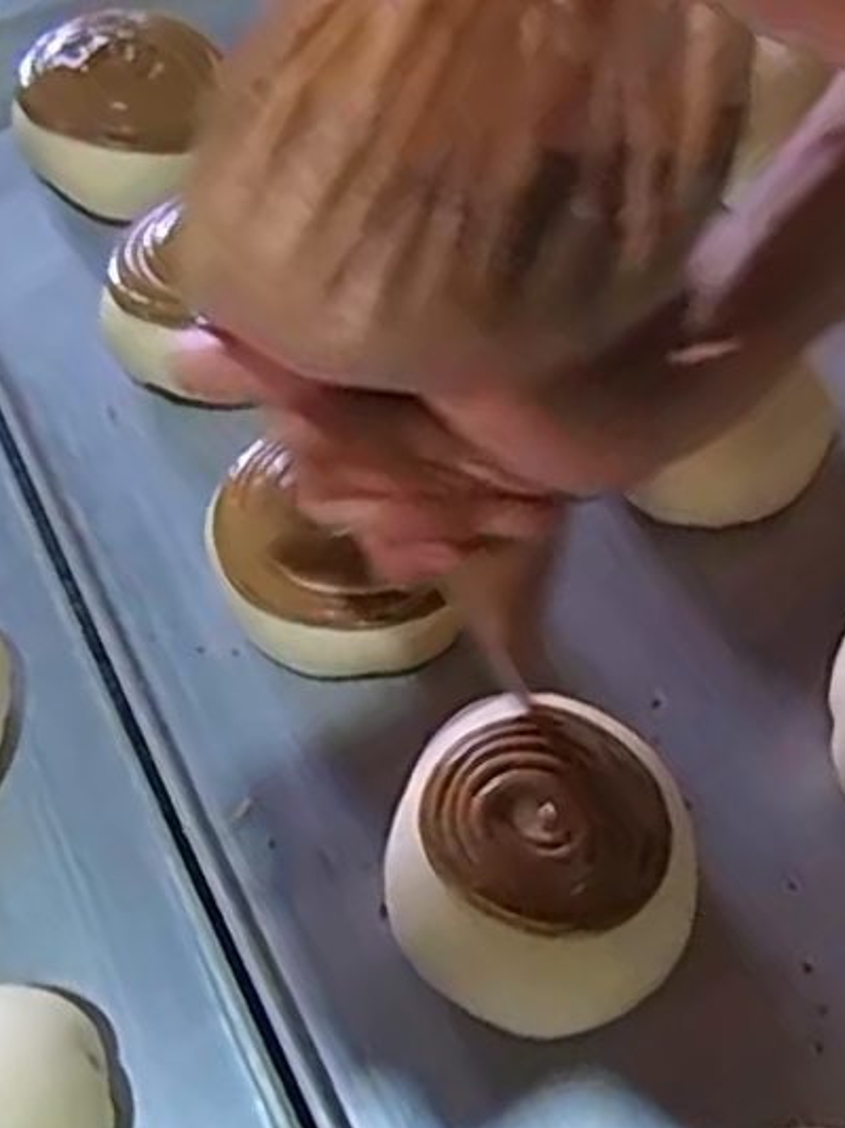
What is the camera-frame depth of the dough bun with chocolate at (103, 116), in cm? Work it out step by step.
Opposite edges: (119, 9), (119, 225)
Actual size across the line of sight ≈ 9.7 cm
Size in pixels = 225 - 9 = 216 px
Focal length ≈ 1230 px
Depth = focal length · actual size / size in pixels = 1230 · 9.7 / 216 = 55.2 cm
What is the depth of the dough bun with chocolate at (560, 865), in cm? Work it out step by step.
Opposite edges: (540, 692), (540, 1041)
Actual size across the line of sight ≈ 10.4 cm
Size in pixels = 1041 - 692 = 349 px
Depth = focal length · actual size / size in pixels = 1230 · 10.4 / 349 = 36.7 cm
